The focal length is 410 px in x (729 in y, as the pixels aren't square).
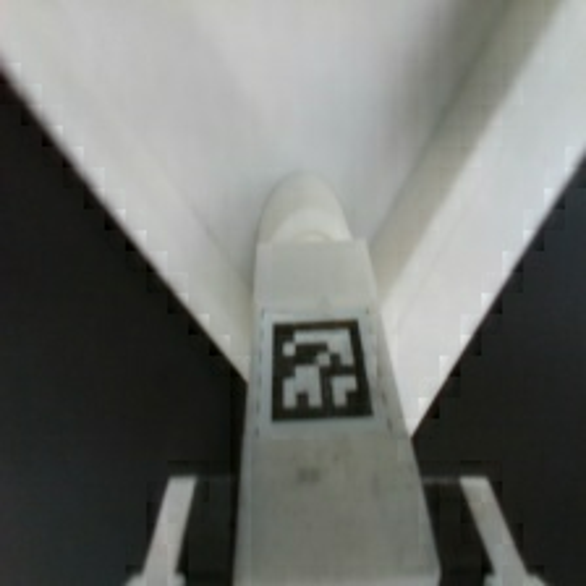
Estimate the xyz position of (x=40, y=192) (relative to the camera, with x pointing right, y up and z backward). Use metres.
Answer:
(-0.086, 0.018, -0.139)

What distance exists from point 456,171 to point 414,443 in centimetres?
7.5

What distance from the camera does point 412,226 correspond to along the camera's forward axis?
13.2 cm

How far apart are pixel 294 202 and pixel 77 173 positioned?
0.244 ft

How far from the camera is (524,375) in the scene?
0.171 m

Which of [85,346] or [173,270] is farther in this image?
[85,346]

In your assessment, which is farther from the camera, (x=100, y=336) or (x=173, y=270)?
(x=100, y=336)

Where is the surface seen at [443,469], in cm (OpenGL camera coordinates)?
(6.2, -4.4, -17.7)

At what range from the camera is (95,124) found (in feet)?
0.402

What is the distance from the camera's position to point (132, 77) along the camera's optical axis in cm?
13.3

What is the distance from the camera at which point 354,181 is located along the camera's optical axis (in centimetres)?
14.6

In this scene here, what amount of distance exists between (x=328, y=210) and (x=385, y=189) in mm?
27

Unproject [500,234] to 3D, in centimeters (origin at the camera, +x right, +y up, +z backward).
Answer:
(6.2, 0.9, -12.7)

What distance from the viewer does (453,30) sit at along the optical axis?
13.8 centimetres

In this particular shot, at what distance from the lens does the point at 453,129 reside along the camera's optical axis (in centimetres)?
13.2

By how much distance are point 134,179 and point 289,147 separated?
50 mm

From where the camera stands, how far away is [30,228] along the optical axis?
0.464ft

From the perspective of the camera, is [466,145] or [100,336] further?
[100,336]

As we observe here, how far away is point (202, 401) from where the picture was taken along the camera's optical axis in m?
0.160

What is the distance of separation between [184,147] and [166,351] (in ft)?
0.146

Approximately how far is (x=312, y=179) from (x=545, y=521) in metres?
0.142
